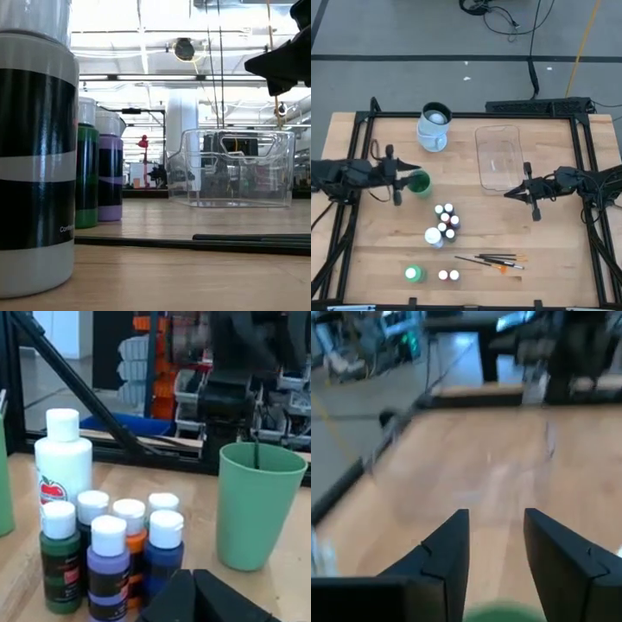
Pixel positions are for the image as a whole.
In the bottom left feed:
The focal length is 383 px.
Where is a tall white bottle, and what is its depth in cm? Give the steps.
Pixel: (63, 465)
Edge pixels: (35, 455), (92, 455)
Span in the image = 92 − 35 = 57 px
True span ≈ 4.7 cm
Depth = focal length × true span / span in the image = 383 × 4.7 / 57 = 31.6 cm
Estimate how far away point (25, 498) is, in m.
0.529
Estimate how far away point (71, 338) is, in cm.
459.9
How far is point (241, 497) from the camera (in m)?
0.370
